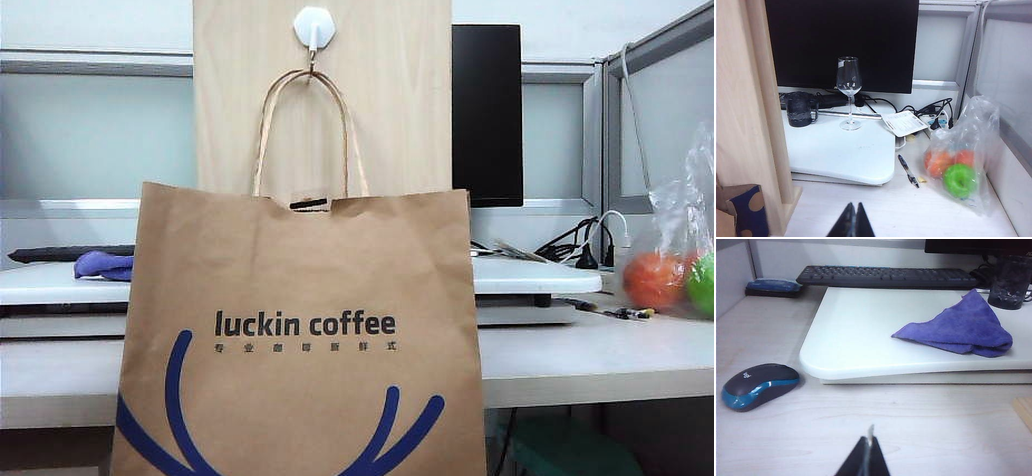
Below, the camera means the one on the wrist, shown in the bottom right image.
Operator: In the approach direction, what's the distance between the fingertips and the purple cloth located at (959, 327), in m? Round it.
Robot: Roughly 0.27m ahead of the tips.
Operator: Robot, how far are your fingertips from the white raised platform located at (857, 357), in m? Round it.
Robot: The white raised platform located at (857, 357) is 0.25m away.
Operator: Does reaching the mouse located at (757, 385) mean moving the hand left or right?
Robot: Easy: left.
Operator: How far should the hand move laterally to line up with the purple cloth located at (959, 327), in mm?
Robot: 106mm right to line up with the purple cloth located at (959, 327).
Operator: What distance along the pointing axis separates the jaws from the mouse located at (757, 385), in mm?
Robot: I'd say 182mm.
